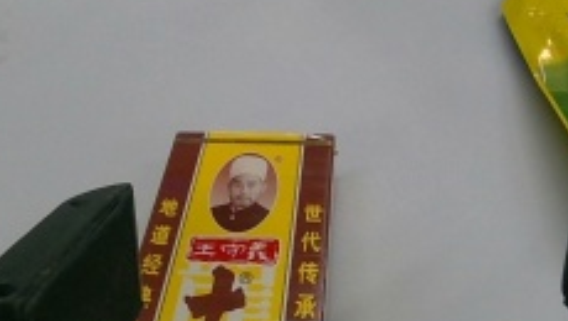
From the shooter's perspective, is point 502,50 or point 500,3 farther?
point 500,3

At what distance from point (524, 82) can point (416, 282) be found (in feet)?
0.375

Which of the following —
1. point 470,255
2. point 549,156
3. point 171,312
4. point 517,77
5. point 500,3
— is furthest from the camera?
point 500,3

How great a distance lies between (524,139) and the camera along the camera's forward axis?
21.4cm

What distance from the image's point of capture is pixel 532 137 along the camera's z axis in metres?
0.215

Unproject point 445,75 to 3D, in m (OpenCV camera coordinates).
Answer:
(0.074, -0.039, 0.244)

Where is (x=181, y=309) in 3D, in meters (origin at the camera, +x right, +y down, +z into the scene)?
(-0.029, 0.043, 0.153)

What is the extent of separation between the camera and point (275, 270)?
0.159 metres

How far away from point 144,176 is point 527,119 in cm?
16.0

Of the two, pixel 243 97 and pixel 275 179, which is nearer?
pixel 275 179

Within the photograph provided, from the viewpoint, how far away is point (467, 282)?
17.6 cm

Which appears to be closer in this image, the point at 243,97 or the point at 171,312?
the point at 171,312

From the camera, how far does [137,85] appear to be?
25.7 cm

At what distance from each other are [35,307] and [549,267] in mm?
165

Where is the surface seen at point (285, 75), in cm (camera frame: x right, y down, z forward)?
(0.1, -4.0, 25.3)

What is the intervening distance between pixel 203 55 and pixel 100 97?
0.053 metres

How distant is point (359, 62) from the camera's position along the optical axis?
0.254 meters

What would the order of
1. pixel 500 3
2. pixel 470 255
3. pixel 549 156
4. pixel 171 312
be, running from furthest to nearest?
1. pixel 500 3
2. pixel 549 156
3. pixel 470 255
4. pixel 171 312

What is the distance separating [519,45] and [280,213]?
0.142 meters

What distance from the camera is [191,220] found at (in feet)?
0.569

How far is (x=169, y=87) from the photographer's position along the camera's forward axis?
25.4cm

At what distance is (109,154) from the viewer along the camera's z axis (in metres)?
0.229
